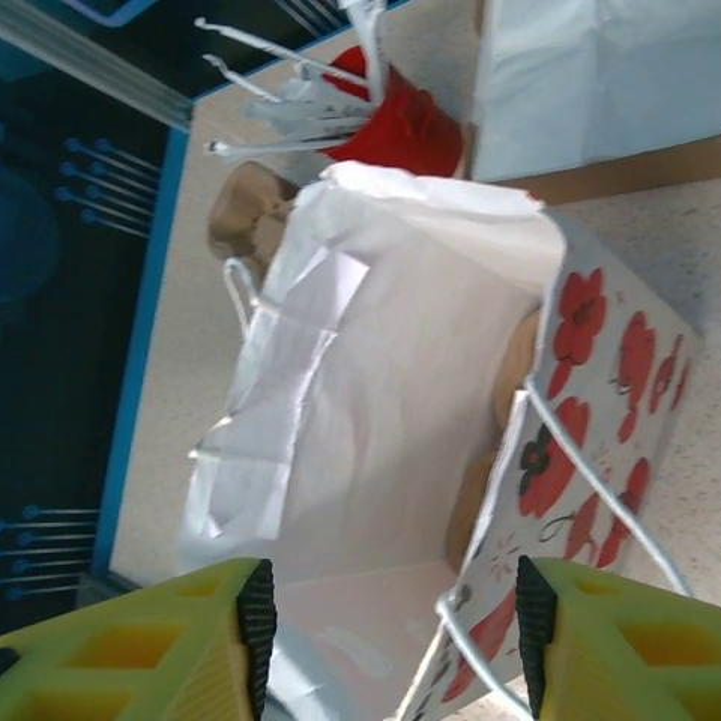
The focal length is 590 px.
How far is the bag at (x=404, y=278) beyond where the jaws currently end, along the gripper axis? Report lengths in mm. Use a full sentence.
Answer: The along-axis distance from the fingertips to the bag at (x=404, y=278) works out to 249 mm.
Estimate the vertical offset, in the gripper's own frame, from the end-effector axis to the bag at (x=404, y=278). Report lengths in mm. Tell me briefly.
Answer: Move 29 mm down.
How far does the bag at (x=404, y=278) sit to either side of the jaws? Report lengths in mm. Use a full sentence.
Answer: The lateral offset of the bag at (x=404, y=278) from the gripper fingertips is 8 mm to the right.
